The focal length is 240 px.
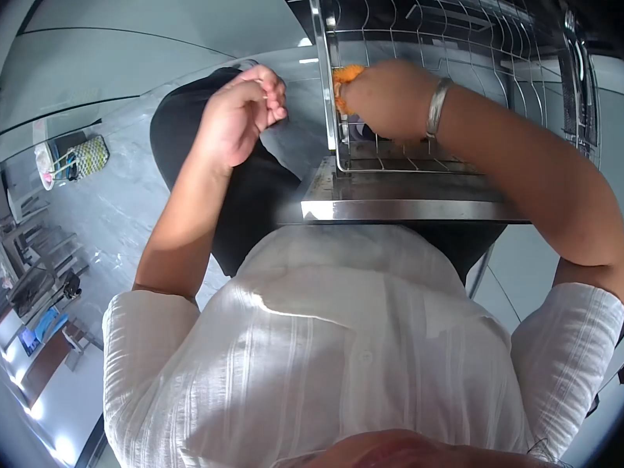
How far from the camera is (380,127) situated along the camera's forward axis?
0.663 feet

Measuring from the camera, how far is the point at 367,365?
149mm

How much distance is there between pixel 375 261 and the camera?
9.31 inches

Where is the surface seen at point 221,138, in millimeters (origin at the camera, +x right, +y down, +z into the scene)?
(-91, -98, 219)

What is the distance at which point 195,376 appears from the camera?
0.125 m

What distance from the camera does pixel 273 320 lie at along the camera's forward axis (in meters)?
0.144

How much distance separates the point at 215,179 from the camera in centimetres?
25.1

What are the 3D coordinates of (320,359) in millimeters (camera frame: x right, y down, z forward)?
(7, 85, 148)

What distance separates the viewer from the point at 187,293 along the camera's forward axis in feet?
0.953

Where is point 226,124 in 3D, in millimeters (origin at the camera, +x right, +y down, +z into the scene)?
(-84, -109, 211)

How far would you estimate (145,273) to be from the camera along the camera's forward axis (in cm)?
26.0

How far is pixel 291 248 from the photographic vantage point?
0.249 meters
